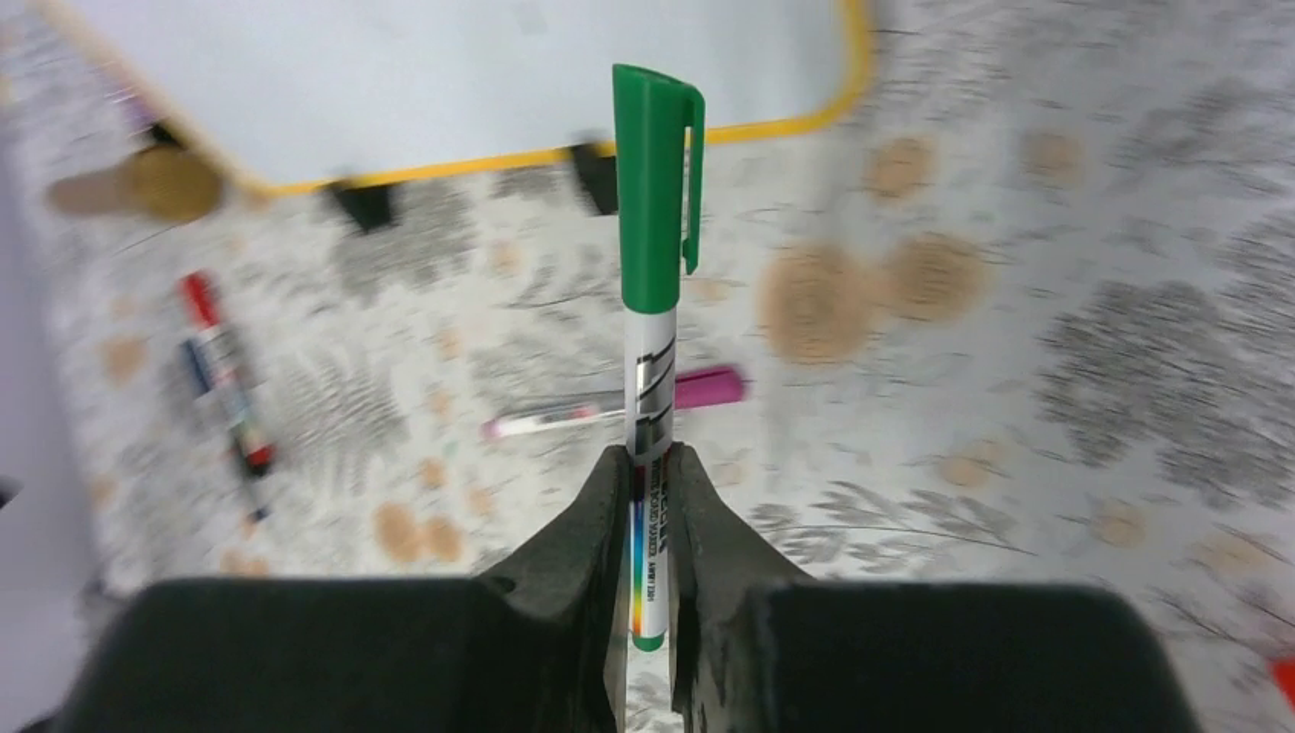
With +z pointing forward from the camera, does the pink marker at pixel (707, 388) have the greater z coordinate compared with the green cap at pixel (658, 103)? Answer in JSON. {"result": "yes"}
If this photo were flipped upside down, would the green cap at pixel (658, 103) appear above the pink marker at pixel (707, 388)? Answer in JSON. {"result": "no"}
